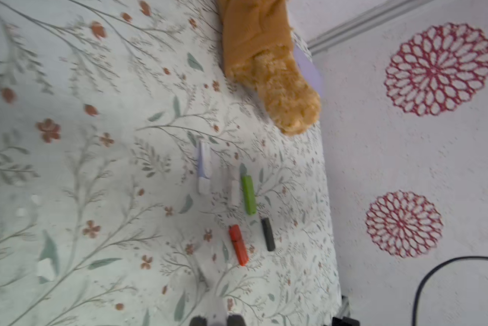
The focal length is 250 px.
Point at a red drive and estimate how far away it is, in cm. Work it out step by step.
Location: (236, 236)
Opposite edges: (232, 225), (245, 265)
Span in the image = sqrt((245 - 232)^2 + (265 - 225)^2) = 42 px
True span ≈ 5.9 cm
Distance from the camera = focal length * true span / span in the image = 250 * 5.9 / 42 = 35.1 cm
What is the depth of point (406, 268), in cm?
70.7
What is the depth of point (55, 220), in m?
0.192
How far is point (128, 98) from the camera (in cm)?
25.5
